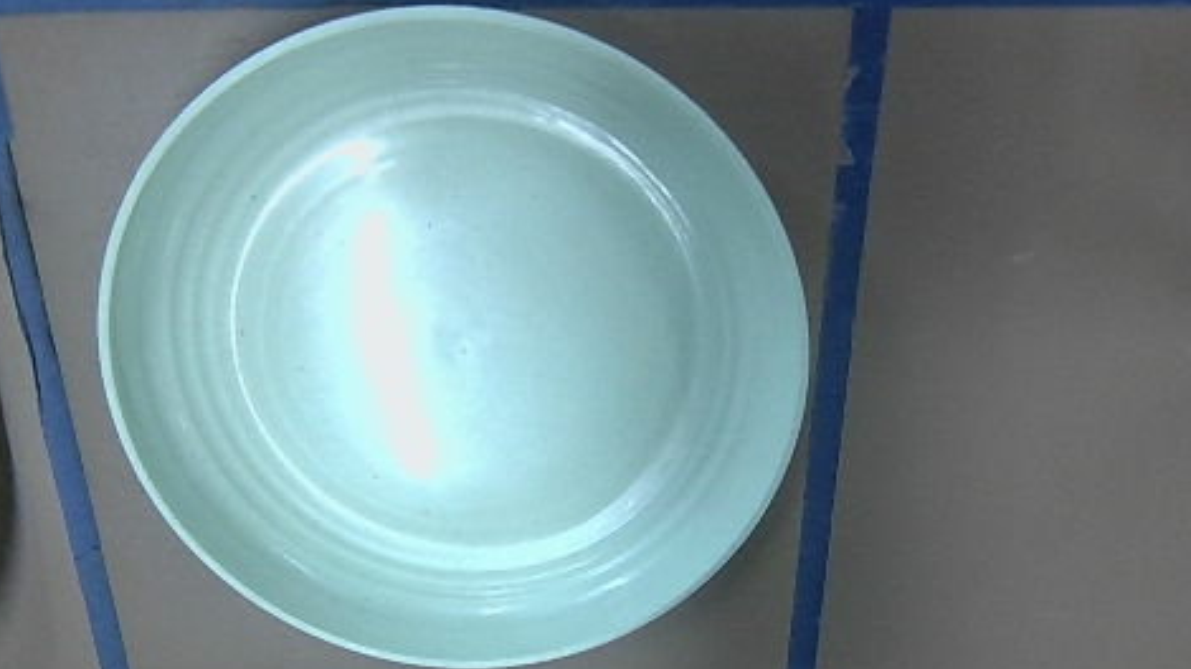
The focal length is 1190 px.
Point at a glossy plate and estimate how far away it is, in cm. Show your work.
Location: (457, 328)
Edges: (102, 337), (807, 337)
Apparent size = 807 - 102 = 705 px
Real size: about 19.3 cm
Depth = focal length * real size / apparent size = 1190 * 19.3 / 705 = 32.6 cm
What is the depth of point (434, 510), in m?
0.369
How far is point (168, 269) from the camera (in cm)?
32.5
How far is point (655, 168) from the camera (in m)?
0.316
